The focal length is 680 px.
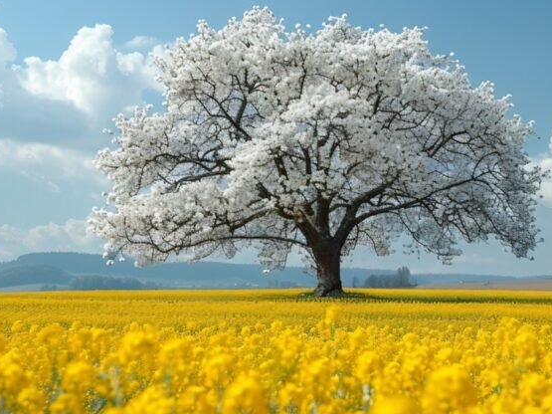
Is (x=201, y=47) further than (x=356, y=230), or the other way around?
(x=356, y=230)

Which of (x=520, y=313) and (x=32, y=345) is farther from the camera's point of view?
(x=520, y=313)

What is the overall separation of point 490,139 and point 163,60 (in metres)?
14.8

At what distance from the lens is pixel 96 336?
22.1ft

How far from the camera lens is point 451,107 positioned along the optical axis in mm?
28237

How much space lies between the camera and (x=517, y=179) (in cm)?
2875

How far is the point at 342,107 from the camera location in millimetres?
25587

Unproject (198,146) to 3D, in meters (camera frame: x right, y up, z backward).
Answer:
(-3.45, 2.70, -31.07)

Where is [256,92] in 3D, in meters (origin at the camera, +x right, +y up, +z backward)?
(-0.84, 5.03, -30.17)

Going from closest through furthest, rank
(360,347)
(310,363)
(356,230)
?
(310,363)
(360,347)
(356,230)

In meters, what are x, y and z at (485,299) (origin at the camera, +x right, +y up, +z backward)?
(9.99, -4.37, -31.36)

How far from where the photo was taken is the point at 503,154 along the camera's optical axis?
2843cm

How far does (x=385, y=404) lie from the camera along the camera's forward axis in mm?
2905

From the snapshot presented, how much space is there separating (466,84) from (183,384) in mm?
24673

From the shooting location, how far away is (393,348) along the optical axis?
376 inches

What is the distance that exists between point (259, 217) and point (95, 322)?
15.0m

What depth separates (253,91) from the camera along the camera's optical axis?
1214 inches

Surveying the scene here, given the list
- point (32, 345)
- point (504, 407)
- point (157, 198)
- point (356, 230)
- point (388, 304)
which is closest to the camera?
point (504, 407)

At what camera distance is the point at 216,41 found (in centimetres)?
3009

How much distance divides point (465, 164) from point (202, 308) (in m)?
14.5

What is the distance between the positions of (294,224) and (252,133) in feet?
20.2

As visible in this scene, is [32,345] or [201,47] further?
[201,47]

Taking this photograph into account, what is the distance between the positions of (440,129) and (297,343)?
81.3 ft
